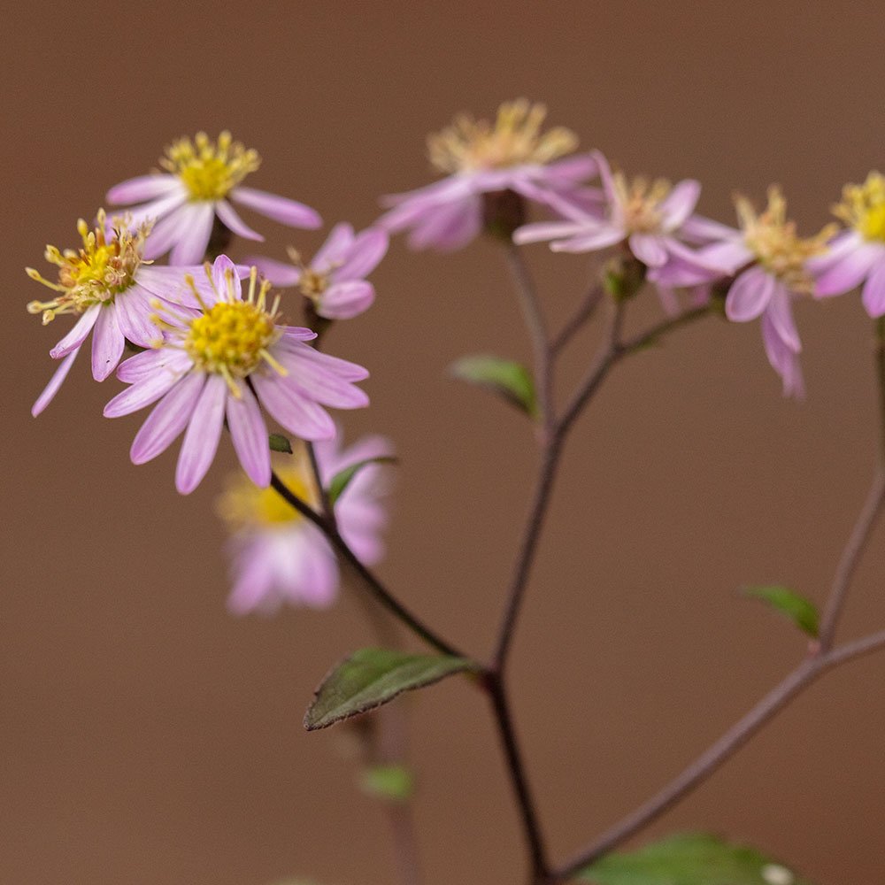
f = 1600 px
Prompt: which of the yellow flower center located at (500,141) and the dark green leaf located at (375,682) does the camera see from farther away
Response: the yellow flower center

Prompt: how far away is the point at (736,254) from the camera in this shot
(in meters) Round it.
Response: 0.12 meters

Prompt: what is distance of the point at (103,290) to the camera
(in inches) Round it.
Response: 4 inches

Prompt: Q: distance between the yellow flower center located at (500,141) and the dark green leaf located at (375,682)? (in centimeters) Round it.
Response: 6 centimeters

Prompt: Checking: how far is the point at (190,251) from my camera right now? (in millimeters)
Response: 112 millimeters

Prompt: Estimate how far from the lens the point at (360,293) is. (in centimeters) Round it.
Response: 11 centimeters

